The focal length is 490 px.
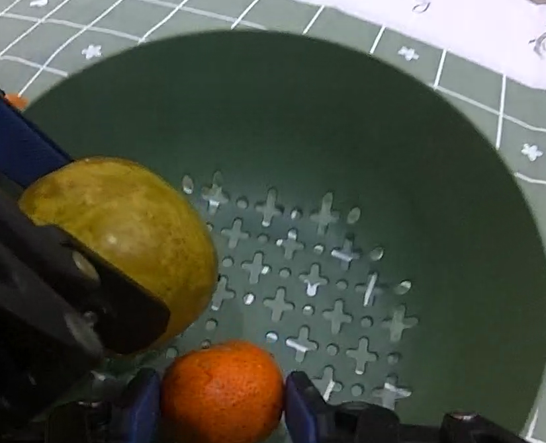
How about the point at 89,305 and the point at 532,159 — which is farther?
the point at 532,159

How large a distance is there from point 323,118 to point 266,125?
0.085ft

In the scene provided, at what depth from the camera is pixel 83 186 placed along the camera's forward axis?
0.13 metres

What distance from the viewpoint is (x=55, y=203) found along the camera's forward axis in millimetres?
127

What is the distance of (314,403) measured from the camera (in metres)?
0.11

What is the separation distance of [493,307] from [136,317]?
0.377 feet

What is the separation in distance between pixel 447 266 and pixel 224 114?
4.39 inches

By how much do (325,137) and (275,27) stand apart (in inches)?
5.99

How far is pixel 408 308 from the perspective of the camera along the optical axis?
0.679 ft

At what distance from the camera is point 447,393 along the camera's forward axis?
16.3cm

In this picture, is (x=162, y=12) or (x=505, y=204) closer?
(x=505, y=204)

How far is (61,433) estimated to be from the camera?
0.08 metres

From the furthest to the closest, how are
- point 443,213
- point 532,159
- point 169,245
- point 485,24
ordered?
point 485,24, point 532,159, point 443,213, point 169,245

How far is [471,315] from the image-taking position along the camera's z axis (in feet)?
0.54

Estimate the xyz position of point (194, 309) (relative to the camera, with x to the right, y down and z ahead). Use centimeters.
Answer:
(-2.3, 2.6, 14.5)

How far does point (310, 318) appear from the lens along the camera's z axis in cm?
21.3

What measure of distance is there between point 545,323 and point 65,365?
12.9cm

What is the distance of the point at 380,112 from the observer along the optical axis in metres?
0.19

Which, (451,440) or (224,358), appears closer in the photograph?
(451,440)

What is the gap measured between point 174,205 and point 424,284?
11.2cm

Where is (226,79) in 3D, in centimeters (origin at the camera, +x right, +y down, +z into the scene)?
(-1.8, -5.9, 19.9)

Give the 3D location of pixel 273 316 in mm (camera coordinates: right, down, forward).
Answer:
(0, 41, 213)

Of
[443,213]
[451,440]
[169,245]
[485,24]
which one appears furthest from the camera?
[485,24]
